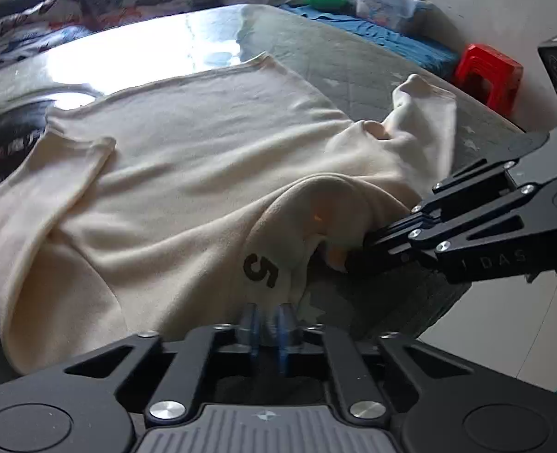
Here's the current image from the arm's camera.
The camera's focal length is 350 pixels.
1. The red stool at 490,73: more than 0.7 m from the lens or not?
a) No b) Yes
b
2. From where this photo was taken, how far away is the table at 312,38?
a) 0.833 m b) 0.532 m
b
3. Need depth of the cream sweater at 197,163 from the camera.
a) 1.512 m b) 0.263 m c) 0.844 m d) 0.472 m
b
